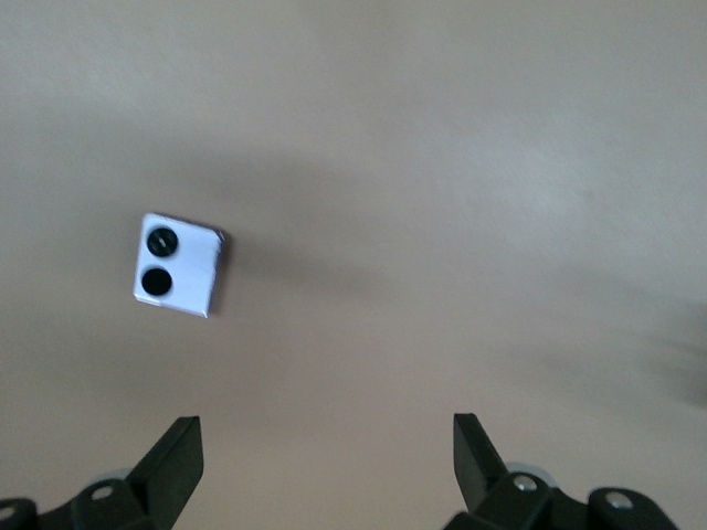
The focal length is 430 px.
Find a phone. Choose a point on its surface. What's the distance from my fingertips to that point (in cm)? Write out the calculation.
Where the fingertips would meet: pixel (327, 422), depth: about 16.4 cm
Phone: pixel (178, 266), depth: about 39.9 cm
Ahead = object depth - fingertip depth = 39.9 - 16.4 = 23.5 cm
Right of the fingertips: about -15.6 cm
Down from the fingertips: about -6.0 cm
Distance = sqrt(ahead^2 + right^2 + down^2) = sqrt(23.5^2 + (-15.6)^2 + (-6.0)^2) = 28.8 cm
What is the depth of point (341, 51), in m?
0.37
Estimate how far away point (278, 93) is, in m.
0.38
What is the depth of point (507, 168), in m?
0.38
